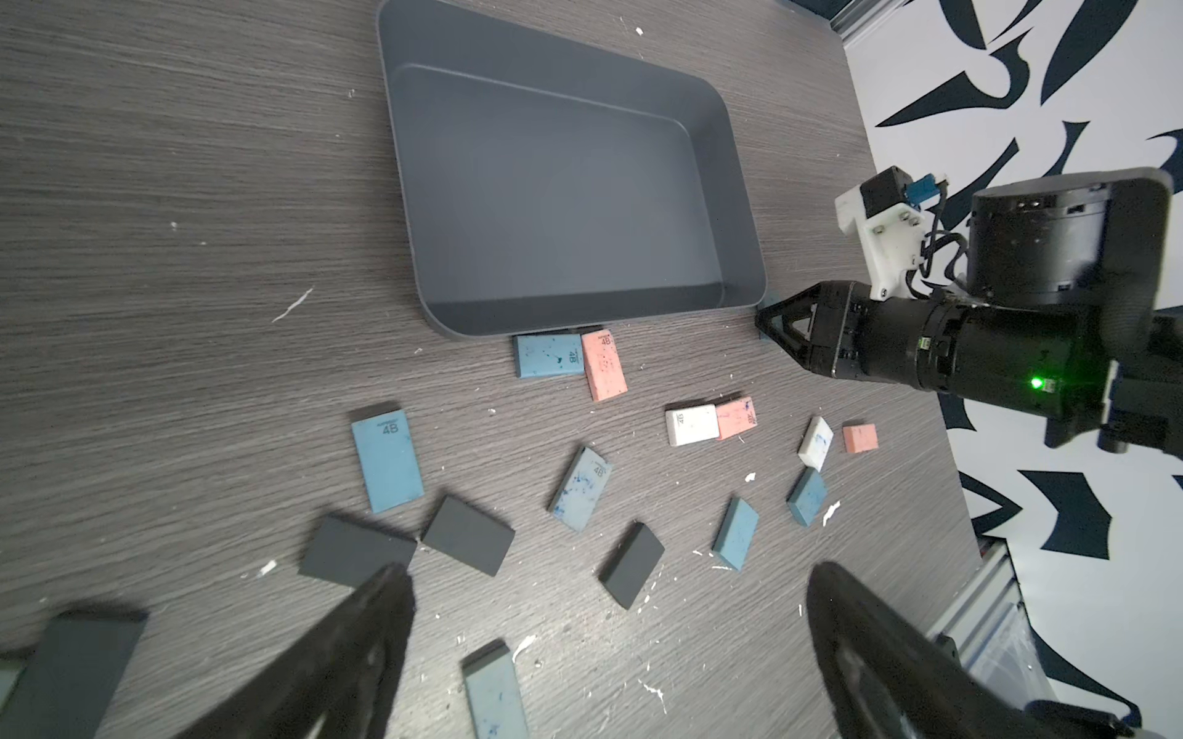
* **spatial distance the white eraser located at (692,424) to the blue eraser located at (392,475):** 20.8 cm
* **length of the dark eraser located at (466,534):** 4.4 cm
* **the blue eraser located at (392,475) estimated length:** 4.4 cm
* **further back: the white eraser located at (692,424) or the blue eraser located at (392,475):** The white eraser
* **the dark eraser located at (466,534) camera distance:** 22.3 cm
